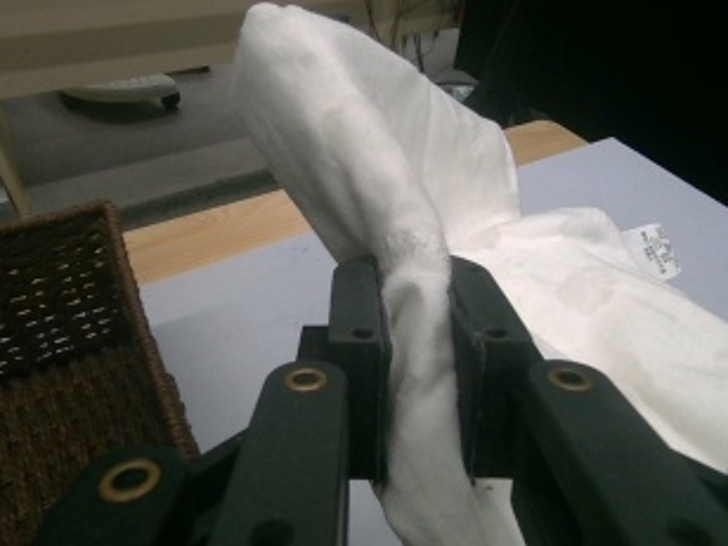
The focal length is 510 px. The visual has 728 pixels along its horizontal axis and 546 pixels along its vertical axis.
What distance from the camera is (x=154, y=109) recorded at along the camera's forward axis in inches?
71.28

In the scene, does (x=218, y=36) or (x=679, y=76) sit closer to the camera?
(x=679, y=76)

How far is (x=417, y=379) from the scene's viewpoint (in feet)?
0.294

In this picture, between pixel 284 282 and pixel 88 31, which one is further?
pixel 88 31

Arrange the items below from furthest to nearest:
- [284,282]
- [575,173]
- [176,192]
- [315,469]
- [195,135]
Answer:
1. [195,135]
2. [176,192]
3. [575,173]
4. [284,282]
5. [315,469]

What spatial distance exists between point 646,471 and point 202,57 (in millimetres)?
1535

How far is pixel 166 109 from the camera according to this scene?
5.969 ft

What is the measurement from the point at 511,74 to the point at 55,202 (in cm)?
137.1

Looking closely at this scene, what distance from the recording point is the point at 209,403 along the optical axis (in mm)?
345

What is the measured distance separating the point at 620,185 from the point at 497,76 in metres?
1.063

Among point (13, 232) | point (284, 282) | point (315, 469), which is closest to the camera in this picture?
point (315, 469)

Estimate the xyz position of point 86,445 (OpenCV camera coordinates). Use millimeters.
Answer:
(-170, 105, 308)

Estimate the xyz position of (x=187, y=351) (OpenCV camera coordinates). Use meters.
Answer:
(-0.129, 0.057, 0.373)

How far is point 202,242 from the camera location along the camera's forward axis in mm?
485

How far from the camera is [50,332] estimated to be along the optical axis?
0.335 m

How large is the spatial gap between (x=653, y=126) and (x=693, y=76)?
0.146 metres

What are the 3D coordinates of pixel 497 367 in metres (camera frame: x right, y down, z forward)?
(0.020, 0.014, 0.077)

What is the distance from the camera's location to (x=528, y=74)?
155.6cm

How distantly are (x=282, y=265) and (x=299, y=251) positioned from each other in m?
0.023

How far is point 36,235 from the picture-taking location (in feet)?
0.951

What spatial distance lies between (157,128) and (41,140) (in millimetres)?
356

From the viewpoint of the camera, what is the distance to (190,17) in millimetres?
1298

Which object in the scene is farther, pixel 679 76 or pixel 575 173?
pixel 679 76
